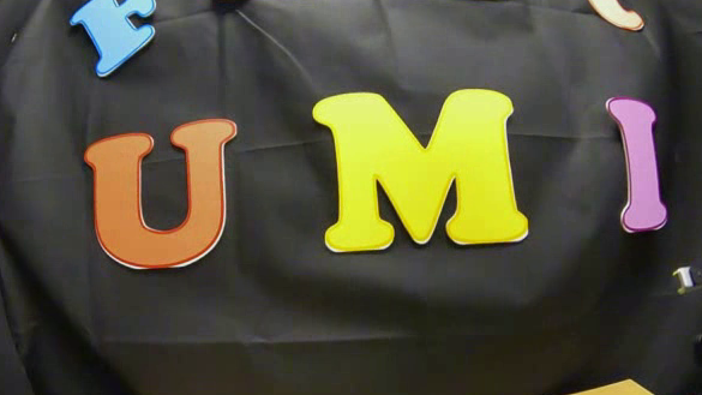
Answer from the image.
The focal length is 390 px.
Operator: camera to pixel (x=161, y=185) distance pls
A rough figure will do. Answer in a sentence.
Robot: The camera's distance to pixel (x=161, y=185) comes out to 615 mm.
Operator: Please tell me the depth of pixel (x=492, y=112) as seen from the camera. A rough figure will do. Answer in a sentence.
Robot: The camera is separated from pixel (x=492, y=112) by 643 mm.
Operator: Compute the depth of pixel (x=303, y=87) in camera coordinates. A rough figure will do. Answer in a sentence.
Robot: In camera coordinates, pixel (x=303, y=87) has a depth of 639 mm.
Operator: So how far away from us is pixel (x=255, y=271) in this picture? A rough figure will do. Answer in a sentence.
Robot: The scene depth at pixel (x=255, y=271) is 595 mm.
